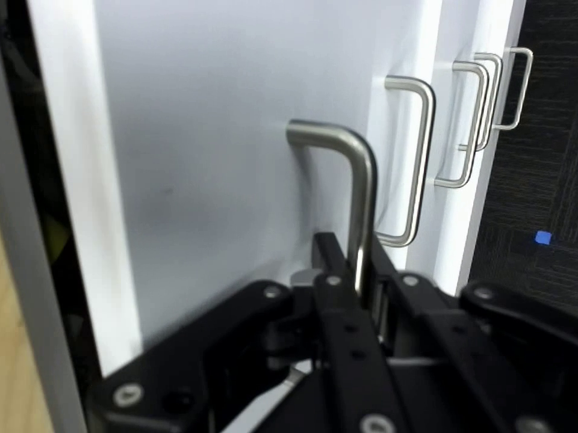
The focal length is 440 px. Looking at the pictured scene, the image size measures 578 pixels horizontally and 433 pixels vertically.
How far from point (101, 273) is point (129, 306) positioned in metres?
0.010

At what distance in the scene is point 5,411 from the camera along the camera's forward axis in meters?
0.096

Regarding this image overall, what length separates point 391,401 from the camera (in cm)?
7.5

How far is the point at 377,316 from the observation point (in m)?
0.141

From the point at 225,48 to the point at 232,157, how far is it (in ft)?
0.097

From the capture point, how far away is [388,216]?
0.315 m

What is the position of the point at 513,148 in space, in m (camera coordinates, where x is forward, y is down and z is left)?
(0.815, -0.122, -0.403)

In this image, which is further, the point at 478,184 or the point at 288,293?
the point at 478,184

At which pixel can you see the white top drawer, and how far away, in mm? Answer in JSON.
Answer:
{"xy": [206, 180], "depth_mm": 119}

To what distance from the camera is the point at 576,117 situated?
0.753 meters

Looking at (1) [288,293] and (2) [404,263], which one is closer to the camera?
(1) [288,293]

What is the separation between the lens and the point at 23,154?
0.090m

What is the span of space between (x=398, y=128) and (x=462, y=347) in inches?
9.02

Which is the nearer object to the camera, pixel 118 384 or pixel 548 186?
pixel 118 384

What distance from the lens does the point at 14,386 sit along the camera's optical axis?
0.318 feet

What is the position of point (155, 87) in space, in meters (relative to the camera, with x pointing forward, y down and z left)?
(0.098, -0.029, 0.030)

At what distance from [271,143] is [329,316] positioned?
0.066 metres

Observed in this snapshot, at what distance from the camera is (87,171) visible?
93 mm

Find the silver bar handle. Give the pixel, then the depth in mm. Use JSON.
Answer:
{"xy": [364, 174], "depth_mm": 135}
